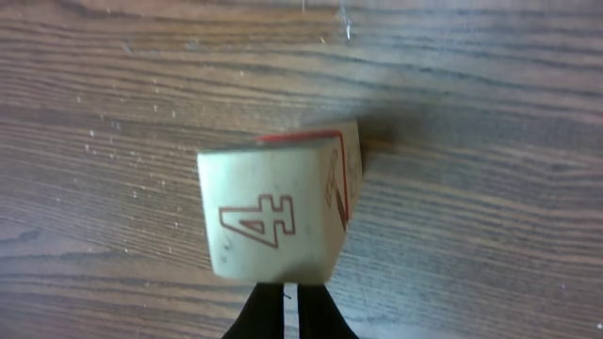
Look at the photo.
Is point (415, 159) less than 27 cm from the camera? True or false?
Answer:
true
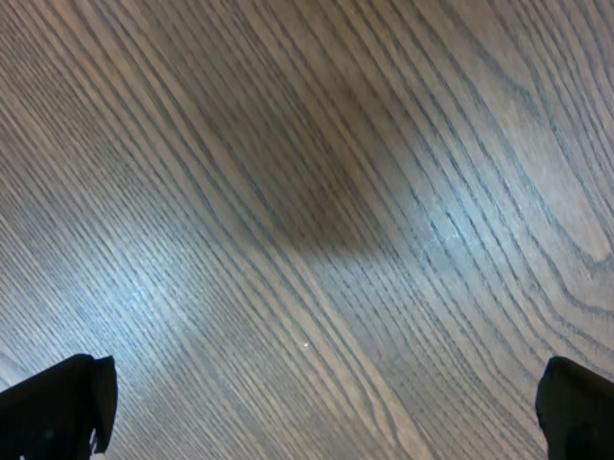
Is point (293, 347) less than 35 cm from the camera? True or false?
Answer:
true
